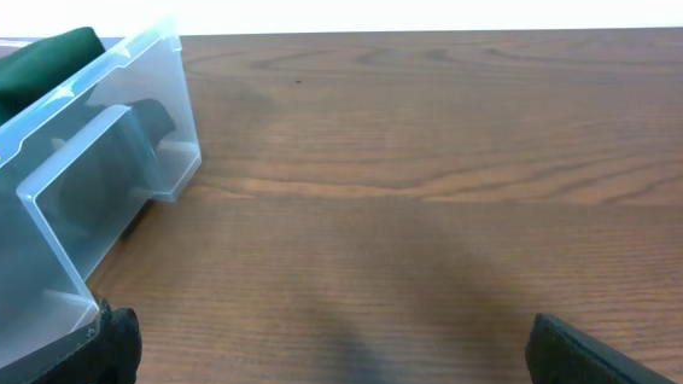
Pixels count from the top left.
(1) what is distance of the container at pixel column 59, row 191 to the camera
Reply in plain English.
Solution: It's about 0.229m away.
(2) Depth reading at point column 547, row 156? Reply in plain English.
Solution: It's roughly 0.349m from the lens.
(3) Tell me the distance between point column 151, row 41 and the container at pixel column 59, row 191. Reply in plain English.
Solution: Around 0.116m.
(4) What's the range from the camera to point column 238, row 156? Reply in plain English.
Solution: About 0.371m from the camera.
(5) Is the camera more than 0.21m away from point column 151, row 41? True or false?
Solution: True.
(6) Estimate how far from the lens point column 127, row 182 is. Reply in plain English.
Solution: I'd estimate 0.293m.
